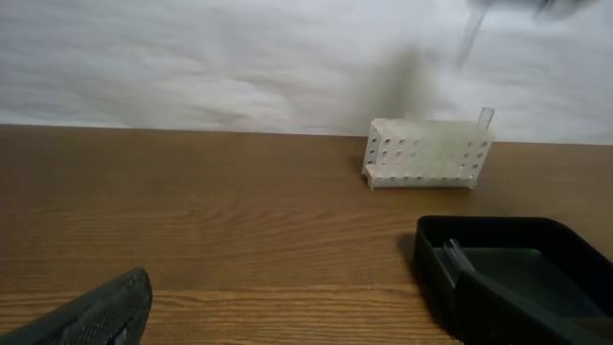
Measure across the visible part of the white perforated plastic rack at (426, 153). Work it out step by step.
Physical size ≈ 18.6 cm
Opposite edges: (367, 149), (488, 147)
Size in pixels = sqrt((488 - 367)^2 + (149 - 147)^2) = 121 px
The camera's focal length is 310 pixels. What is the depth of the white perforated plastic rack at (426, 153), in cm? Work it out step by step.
Distance from the camera = focal length * physical size / size in pixels = 310 * 18.6 / 121 = 47.7 cm
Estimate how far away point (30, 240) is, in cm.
33.7
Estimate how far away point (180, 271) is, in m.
0.316
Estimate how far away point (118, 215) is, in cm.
38.3
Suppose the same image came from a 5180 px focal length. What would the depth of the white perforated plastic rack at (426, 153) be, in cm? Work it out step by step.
Distance from the camera = focal length * physical size / size in pixels = 5180 * 18.6 / 121 = 796.3 cm
